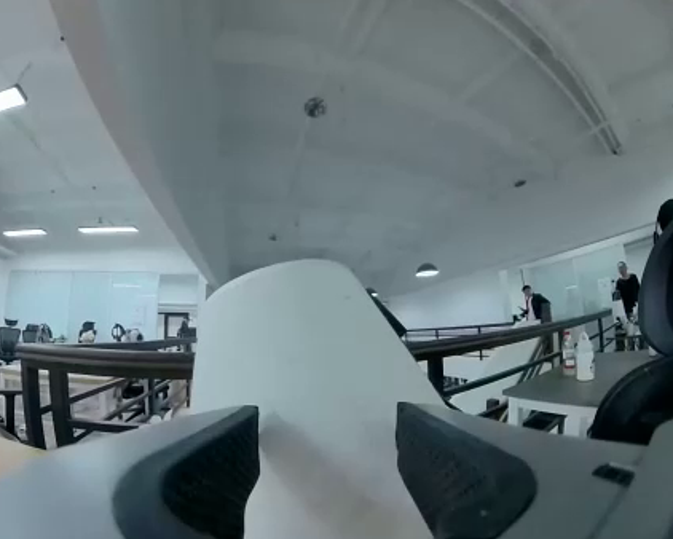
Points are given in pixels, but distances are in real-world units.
Question: Please determine how far apart pixel (490,98) and pixel (324,141) are.
Answer: Roughly 2.10m

Question: Tell me which of pixel (493,343) and pixel (426,85) sits nearer to the lens.
Answer: Pixel (493,343)

Question: What's nearer the camera in this picture, pixel (313,126) or pixel (428,155)?
Answer: Pixel (313,126)

Question: Depth of pixel (490,98) from the viewer?
Answer: Roughly 2.31m

Question: Quick one: depth of pixel (324,141)?
Answer: Roughly 2.93m

